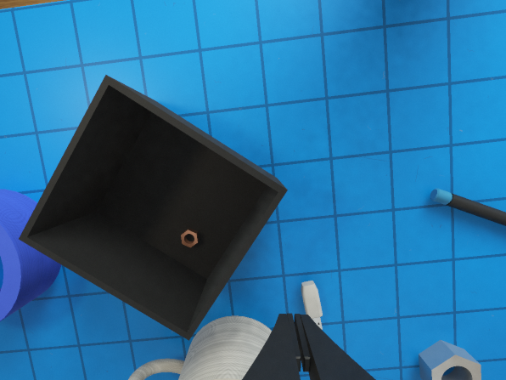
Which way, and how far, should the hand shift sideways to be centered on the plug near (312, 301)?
right by 28 millimeters

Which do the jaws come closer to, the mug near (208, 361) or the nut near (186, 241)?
the mug

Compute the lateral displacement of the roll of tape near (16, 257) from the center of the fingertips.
left by 184 millimeters

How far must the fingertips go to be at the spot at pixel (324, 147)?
152 millimeters

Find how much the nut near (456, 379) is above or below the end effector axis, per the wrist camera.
down by 117 millimeters

